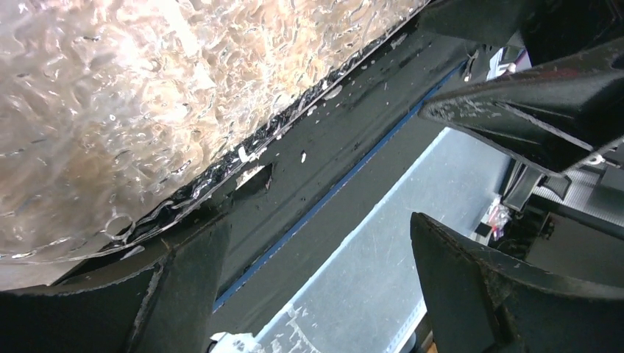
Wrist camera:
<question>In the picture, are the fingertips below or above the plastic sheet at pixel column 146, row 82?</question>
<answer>In the picture, the fingertips are below the plastic sheet at pixel column 146, row 82.</answer>
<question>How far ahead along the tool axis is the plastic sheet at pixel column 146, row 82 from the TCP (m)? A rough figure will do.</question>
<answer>0.01 m along the approach axis.</answer>
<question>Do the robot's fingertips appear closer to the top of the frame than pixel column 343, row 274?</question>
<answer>Yes.</answer>
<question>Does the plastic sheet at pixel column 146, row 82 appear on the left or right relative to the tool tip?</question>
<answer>That's left.</answer>
